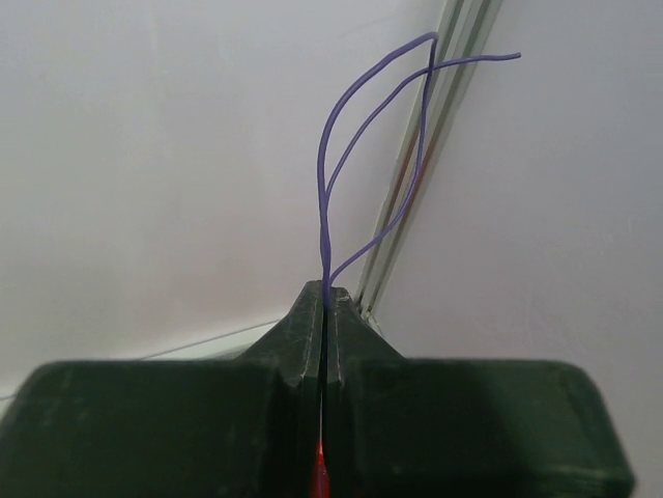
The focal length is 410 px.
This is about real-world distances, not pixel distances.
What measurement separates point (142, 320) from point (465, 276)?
385 millimetres

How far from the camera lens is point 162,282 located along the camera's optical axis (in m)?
0.458

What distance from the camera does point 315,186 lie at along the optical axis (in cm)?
43.5

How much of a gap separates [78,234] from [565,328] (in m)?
0.430

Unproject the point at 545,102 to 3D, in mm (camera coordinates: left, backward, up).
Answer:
(-160, -303, 110)

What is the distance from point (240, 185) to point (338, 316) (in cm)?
31.2

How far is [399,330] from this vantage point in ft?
1.987

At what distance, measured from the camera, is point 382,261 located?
57.1 centimetres

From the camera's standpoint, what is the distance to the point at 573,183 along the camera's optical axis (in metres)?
0.297

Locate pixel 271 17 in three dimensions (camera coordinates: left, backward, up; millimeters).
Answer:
(44, -288, 166)

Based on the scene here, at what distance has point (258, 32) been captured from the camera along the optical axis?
29.3 cm

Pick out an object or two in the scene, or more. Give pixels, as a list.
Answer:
- purple cable (322,208)

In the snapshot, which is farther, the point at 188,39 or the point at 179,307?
the point at 179,307

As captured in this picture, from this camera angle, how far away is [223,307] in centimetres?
54.3

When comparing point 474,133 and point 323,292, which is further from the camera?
point 474,133

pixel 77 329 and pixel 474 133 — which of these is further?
pixel 77 329

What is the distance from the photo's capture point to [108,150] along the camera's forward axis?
31.7cm

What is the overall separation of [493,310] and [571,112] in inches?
7.84
